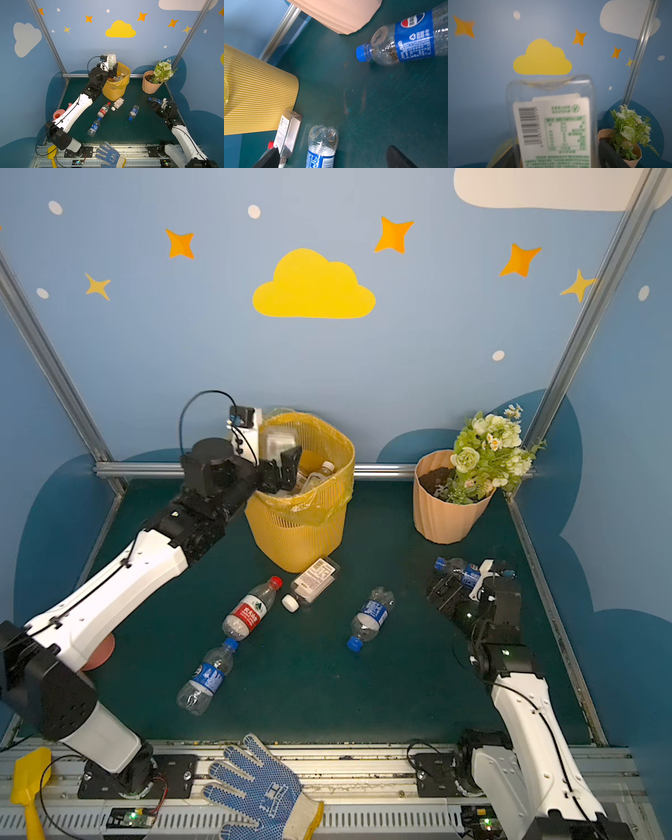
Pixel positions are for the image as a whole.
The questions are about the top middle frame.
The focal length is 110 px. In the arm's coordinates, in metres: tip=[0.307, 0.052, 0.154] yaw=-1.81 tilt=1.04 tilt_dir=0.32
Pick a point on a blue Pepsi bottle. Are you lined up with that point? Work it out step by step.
Blue Pepsi bottle: pixel (420, 38)
Where the gripper would land if lowered vertically: (383, 141)
Offset right in the image ≈ 0.081 m
Offset up in the image ≈ 0.118 m
Image right, in the arm's axes = (cos(yaw), sin(yaw)) = (cos(-1.81), sin(-1.81)) = (-0.237, -0.972)
Image up, in the arm's axes = (-sin(yaw), cos(yaw)) = (0.972, -0.237)
Move = offset right · image right + offset up · image up = 0.081 · (-0.237, -0.972) + 0.118 · (0.972, -0.237) = (0.095, -0.107) m
Target = tip + move = (0.307, 0.052) + (0.095, -0.107) = (0.402, -0.055) m
Length of the move = √(0.095² + (-0.107)²) = 0.143 m
Lined up (within 0.02 m)? 0.143 ≥ 0.02, so no
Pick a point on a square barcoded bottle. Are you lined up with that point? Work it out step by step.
Square barcoded bottle: pixel (287, 135)
Where the gripper would land if lowered vertically: (383, 141)
Offset right in the image ≈ -0.254 m
Offset up in the image ≈ 0.008 m
Image right, in the arm's axes = (cos(yaw), sin(yaw)) = (cos(-1.81), sin(-1.81)) = (-0.237, -0.972)
Image up, in the arm's axes = (-sin(yaw), cos(yaw)) = (0.972, -0.237)
Move = offset right · image right + offset up · image up = -0.254 · (-0.237, -0.972) + 0.008 · (0.972, -0.237) = (0.068, 0.245) m
Target = tip + move = (0.307, 0.052) + (0.068, 0.245) = (0.375, 0.297) m
Length of the move = √(0.068² + 0.245²) = 0.254 m
Lined up (within 0.02 m)? 0.254 ≥ 0.02, so no
